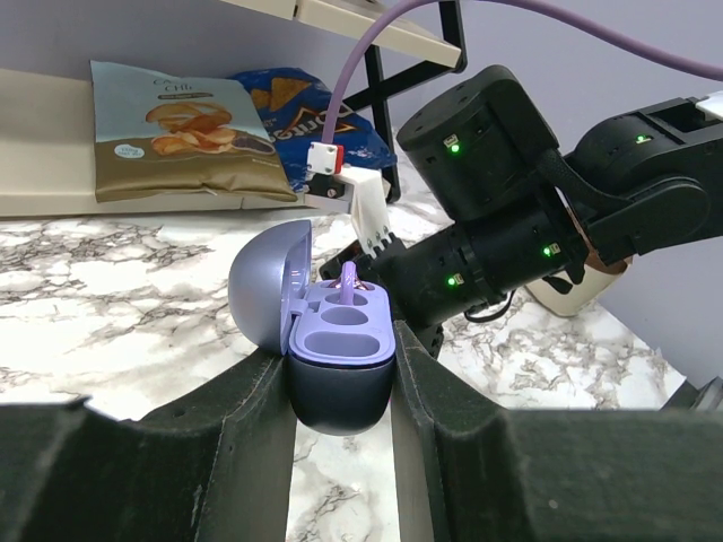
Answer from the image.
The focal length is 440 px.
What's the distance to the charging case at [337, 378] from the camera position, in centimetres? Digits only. 10.2
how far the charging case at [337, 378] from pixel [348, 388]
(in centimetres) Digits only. 0.4
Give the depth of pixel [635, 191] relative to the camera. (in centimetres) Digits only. 22.2
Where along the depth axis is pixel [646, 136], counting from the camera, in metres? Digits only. 0.231
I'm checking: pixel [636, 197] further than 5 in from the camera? Yes
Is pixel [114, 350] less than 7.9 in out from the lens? No
